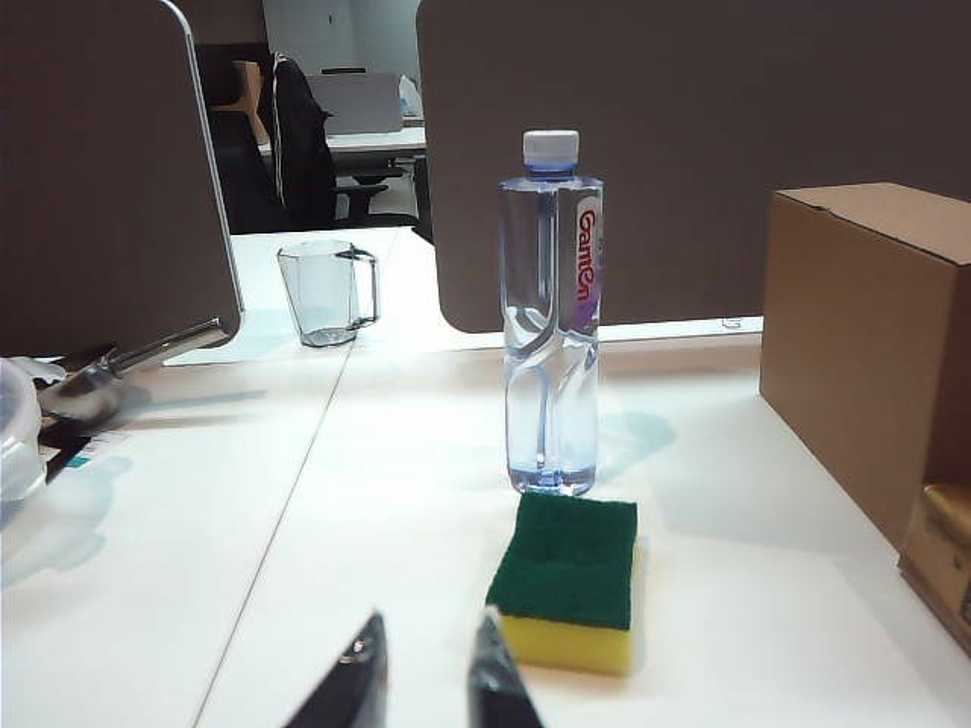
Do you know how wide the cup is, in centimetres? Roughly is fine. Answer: 10 cm
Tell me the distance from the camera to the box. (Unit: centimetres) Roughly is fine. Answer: 41 cm
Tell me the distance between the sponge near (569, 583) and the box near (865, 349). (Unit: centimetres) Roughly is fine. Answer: 23 cm
